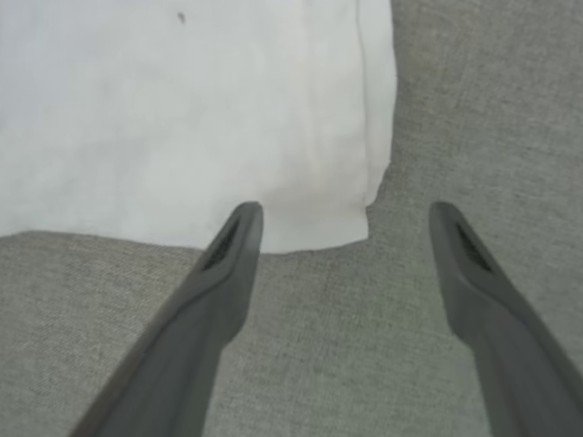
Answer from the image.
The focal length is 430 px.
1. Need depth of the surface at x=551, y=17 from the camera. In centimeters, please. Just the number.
12.5
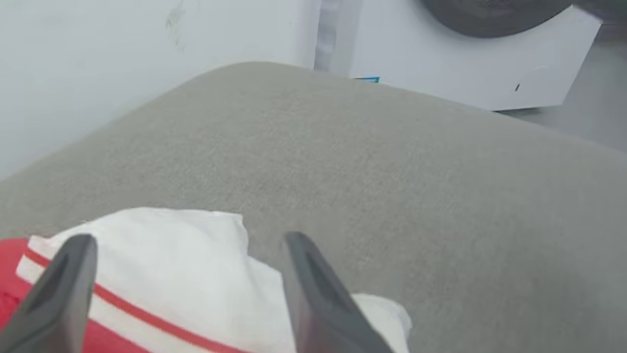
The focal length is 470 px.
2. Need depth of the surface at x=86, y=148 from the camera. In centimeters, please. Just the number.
38.6
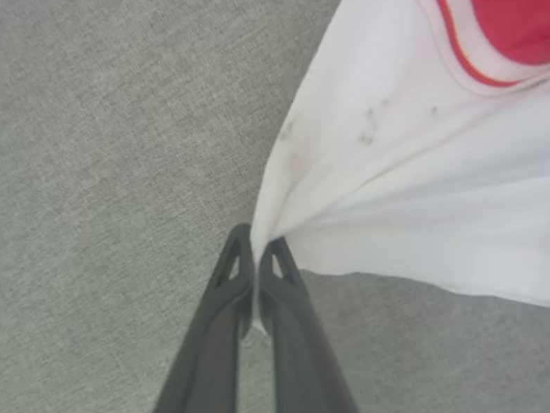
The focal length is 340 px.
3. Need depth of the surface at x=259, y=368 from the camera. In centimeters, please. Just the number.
13.3
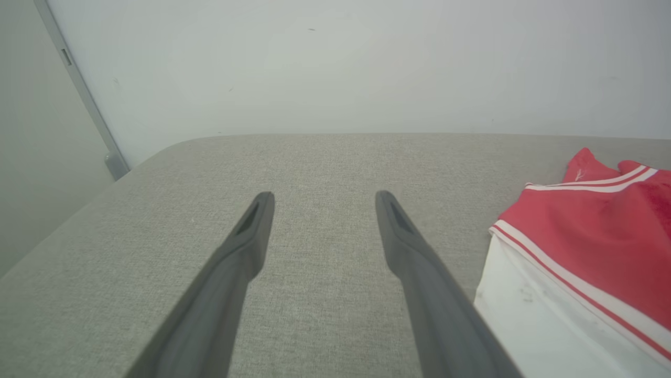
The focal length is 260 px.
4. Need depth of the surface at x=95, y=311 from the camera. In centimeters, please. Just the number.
20.2
